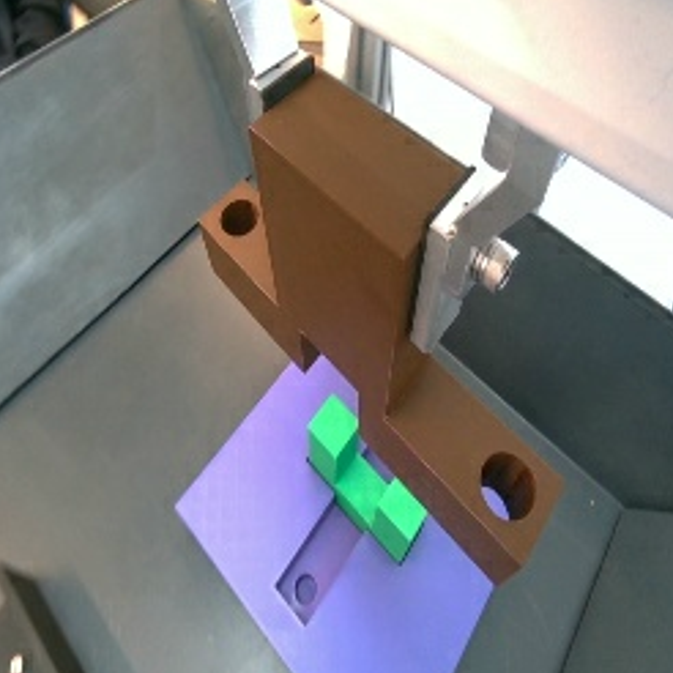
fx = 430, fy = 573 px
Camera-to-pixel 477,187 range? 11.0cm
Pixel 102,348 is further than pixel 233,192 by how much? 26.4cm
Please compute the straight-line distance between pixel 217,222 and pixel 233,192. 1.6cm
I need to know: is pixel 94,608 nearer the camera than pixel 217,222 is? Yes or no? no
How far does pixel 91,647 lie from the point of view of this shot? 35.9cm
